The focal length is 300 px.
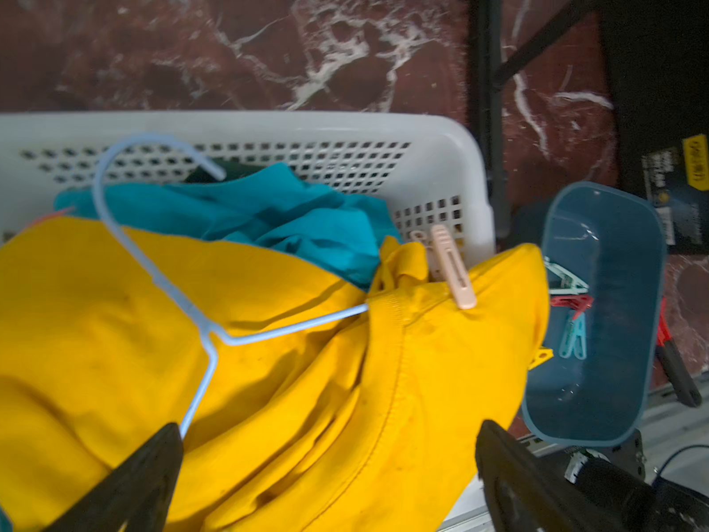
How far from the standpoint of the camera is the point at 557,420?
0.352 meters

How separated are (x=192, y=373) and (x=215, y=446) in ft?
0.119

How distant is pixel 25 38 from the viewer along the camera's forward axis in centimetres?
22.0

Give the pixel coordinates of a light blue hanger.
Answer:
[207,327]

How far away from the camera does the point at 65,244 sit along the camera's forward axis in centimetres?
15.4

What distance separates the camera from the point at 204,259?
0.565 ft

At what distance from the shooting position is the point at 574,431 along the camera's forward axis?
0.337 meters

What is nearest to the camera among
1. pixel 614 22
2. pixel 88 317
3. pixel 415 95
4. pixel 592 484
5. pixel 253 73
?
pixel 88 317

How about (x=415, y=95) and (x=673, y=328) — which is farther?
(x=673, y=328)

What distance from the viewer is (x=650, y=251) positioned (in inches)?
14.25

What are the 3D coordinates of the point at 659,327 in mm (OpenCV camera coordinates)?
(404, 77, 435)

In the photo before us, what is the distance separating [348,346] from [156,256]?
0.129 metres

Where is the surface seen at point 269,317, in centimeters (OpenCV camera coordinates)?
(-4.9, 2.8, 16.8)

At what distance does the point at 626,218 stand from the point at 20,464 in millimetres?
539

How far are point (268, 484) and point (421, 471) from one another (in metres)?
0.091

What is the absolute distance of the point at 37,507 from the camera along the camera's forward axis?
0.421 feet

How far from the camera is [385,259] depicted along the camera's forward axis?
0.221m

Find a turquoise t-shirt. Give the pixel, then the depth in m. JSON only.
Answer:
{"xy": [273, 211], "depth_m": 0.211}

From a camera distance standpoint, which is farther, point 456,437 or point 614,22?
point 614,22
